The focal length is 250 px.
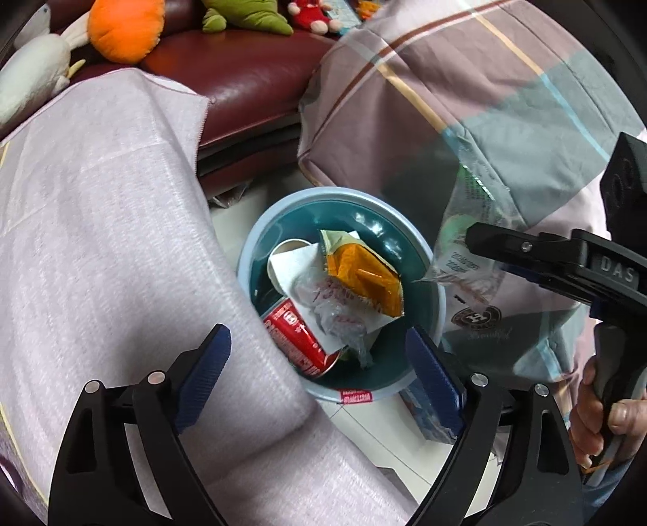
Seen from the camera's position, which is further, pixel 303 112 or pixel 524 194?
pixel 303 112

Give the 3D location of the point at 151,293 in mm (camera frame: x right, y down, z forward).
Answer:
(-100, 18, 126)

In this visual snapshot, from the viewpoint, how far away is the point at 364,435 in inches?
22.25

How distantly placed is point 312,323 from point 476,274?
180 millimetres

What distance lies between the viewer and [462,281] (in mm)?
141

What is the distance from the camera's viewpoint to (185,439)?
0.100 metres

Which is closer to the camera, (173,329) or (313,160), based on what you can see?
(173,329)

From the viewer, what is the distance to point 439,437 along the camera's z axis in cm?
53.6

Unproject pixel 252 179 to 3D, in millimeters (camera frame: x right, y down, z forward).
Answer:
(-175, -230, 633)

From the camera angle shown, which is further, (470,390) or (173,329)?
(173,329)

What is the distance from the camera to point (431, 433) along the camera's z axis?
56.1cm

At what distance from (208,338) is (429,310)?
0.850ft

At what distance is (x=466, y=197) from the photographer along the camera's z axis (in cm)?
12.5

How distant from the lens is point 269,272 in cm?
29.5

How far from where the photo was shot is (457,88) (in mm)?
222

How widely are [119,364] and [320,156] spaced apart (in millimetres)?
355

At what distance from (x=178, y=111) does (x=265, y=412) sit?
0.414 metres
